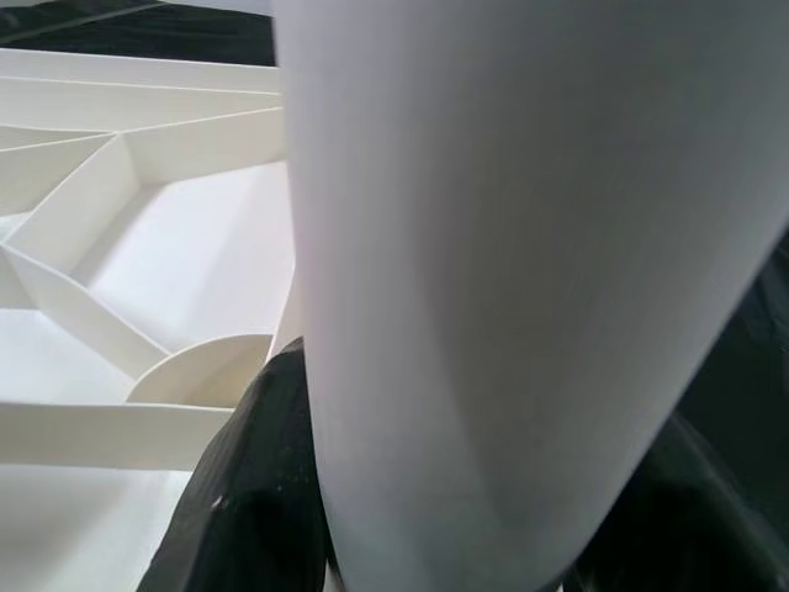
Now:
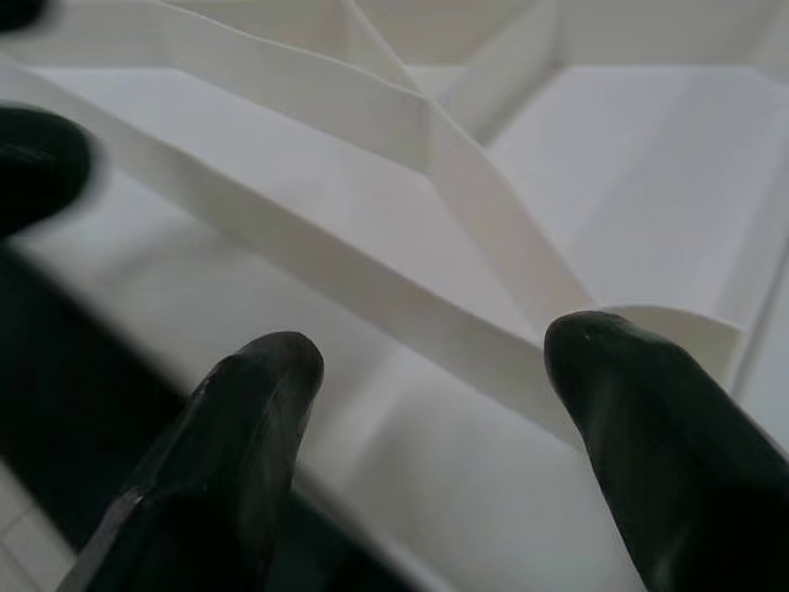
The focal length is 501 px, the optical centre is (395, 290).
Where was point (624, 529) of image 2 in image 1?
on the gripper
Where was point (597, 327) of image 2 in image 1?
on the gripper
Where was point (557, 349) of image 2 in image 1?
on the gripper
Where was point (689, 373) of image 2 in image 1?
on the gripper
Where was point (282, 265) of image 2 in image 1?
out of view
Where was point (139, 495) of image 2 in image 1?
on the gripper
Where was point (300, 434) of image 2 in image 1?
on the gripper
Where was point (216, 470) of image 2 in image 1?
on the gripper
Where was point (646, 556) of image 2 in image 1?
on the gripper
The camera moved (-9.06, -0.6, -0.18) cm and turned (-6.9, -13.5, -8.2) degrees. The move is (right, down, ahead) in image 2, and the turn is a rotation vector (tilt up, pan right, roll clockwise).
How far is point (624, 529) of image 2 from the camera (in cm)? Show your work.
Same point in image 1: it moves with the camera, so can't triangulate
Depth by eye ≈ 7.5 cm
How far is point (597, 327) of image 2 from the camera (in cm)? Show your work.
Same point in image 1: it moves with the camera, so can't triangulate
Depth by eye ≈ 8.8 cm
